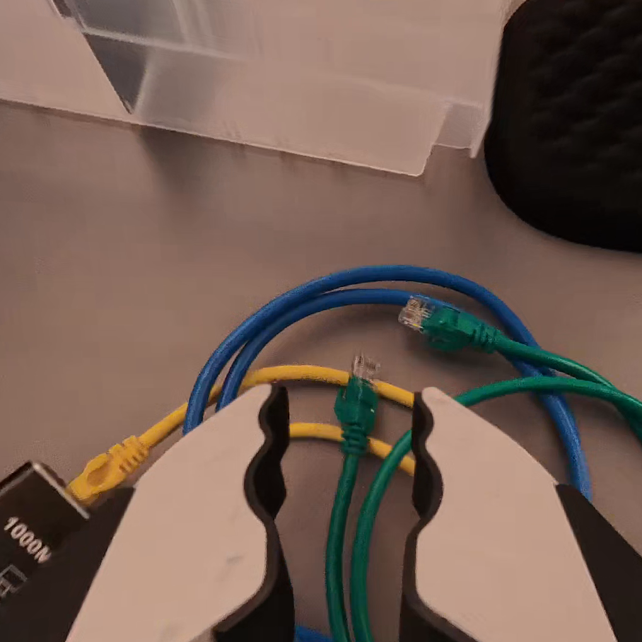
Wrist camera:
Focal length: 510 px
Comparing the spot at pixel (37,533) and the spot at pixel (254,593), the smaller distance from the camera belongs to the spot at pixel (254,593).
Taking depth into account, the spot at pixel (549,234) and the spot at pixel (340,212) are 94 mm apart.
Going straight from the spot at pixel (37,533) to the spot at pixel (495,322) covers 188 mm.
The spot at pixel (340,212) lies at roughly 243 mm from the camera.
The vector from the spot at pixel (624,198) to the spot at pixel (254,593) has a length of 222 mm.
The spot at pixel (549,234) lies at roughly 235 mm from the camera.
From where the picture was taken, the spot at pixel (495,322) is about 220 mm away.
